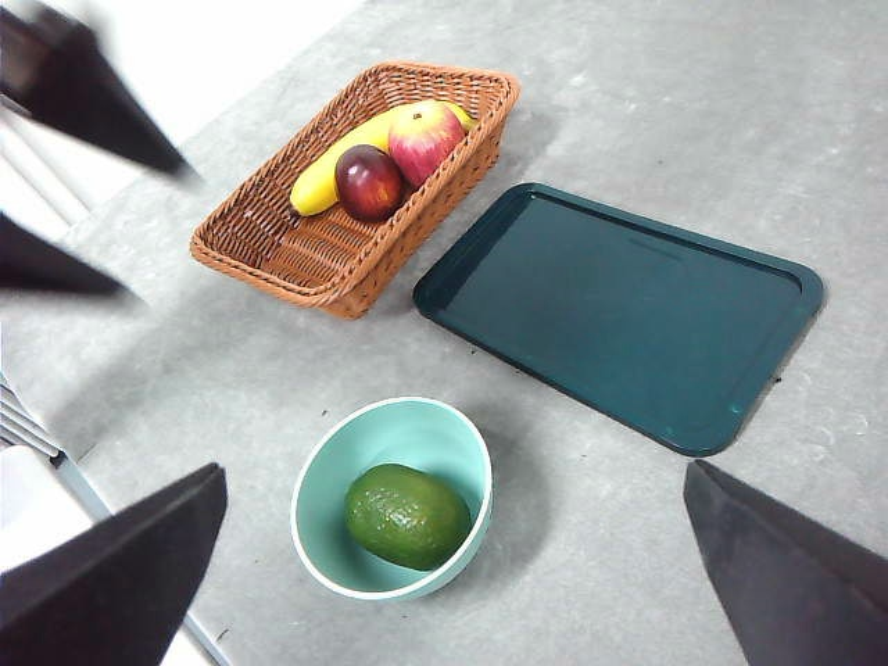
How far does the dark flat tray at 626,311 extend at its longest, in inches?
About 10.6 inches, I think.
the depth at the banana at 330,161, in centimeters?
57.9 centimeters from the camera.
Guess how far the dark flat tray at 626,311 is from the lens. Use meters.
It's roughly 0.447 meters from the lens.
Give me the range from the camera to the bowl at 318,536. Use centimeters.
It's roughly 35.7 centimeters from the lens.
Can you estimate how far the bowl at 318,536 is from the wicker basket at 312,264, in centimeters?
Roughly 27.8 centimeters in a straight line.
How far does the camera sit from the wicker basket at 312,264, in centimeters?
56.5 centimeters from the camera.
